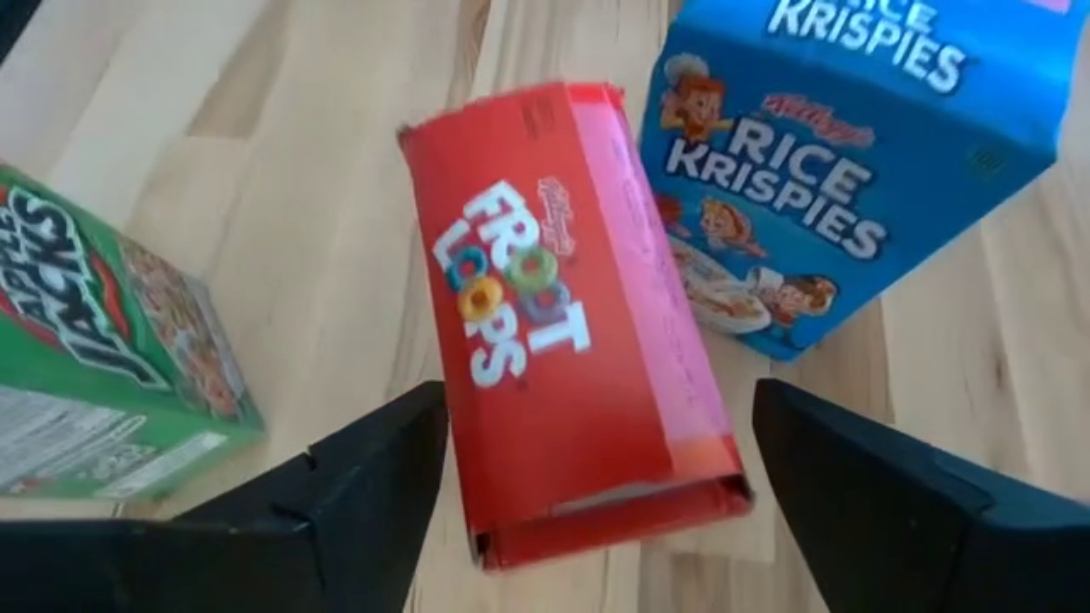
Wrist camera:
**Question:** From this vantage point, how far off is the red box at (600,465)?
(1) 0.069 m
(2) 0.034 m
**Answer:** 1

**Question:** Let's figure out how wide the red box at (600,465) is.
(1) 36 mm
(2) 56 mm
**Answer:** 1

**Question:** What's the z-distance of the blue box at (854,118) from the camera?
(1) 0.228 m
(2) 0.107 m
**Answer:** 2

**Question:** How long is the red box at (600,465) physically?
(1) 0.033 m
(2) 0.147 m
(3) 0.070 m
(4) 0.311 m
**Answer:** 3

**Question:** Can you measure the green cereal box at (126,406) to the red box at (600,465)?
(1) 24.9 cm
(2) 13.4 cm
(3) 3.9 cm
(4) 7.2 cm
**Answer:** 2

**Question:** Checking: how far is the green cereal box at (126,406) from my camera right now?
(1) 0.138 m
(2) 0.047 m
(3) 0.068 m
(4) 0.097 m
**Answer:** 1

